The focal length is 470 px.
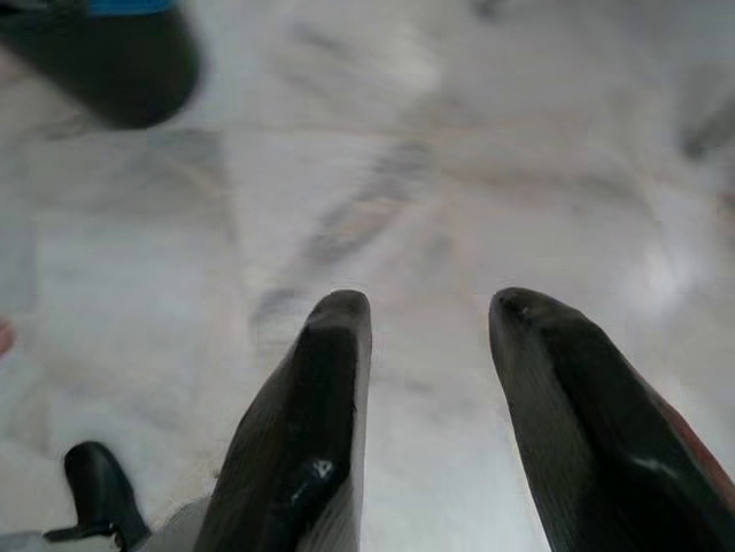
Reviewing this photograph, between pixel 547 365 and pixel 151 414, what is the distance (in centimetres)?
70.8

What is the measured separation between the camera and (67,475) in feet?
2.067

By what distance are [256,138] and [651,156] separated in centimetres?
69.5

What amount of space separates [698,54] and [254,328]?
0.920m

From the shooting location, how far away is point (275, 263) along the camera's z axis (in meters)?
0.717

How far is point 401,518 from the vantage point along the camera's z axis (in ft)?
2.023

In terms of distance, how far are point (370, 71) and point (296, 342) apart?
837mm

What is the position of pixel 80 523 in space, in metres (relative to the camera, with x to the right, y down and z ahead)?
(-0.367, 0.329, 0.600)

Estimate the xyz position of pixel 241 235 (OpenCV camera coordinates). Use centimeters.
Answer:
(-19.9, -5.6, 75.1)

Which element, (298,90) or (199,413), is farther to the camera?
(298,90)

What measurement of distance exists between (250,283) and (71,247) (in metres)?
0.354

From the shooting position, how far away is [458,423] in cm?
64.4

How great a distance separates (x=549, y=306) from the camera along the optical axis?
0.258 ft

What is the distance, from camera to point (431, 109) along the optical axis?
813 mm

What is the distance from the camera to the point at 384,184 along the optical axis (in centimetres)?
76.6

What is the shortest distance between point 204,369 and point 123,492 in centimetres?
18.7

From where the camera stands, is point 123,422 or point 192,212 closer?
point 123,422

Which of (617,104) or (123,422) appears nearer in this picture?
(123,422)

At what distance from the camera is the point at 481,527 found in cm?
60.9

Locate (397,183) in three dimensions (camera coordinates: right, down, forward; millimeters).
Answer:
(55, -143, 768)

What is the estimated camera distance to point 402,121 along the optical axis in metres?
0.806
